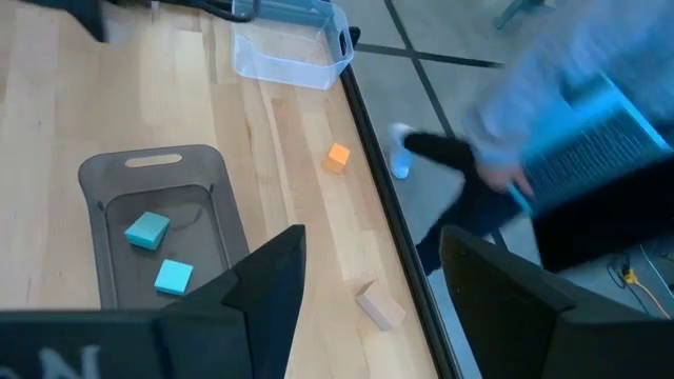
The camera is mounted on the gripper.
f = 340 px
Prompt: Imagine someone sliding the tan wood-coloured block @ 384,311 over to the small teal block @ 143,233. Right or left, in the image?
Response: Left

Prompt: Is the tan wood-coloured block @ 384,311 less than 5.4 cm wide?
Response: Yes

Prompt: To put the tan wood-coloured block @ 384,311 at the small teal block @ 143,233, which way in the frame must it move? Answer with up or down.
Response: Up

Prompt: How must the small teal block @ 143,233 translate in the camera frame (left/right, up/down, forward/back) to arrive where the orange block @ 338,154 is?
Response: Right 21.4 cm; up 10.2 cm; forward 16.4 cm

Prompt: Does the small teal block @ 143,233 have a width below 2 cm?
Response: No

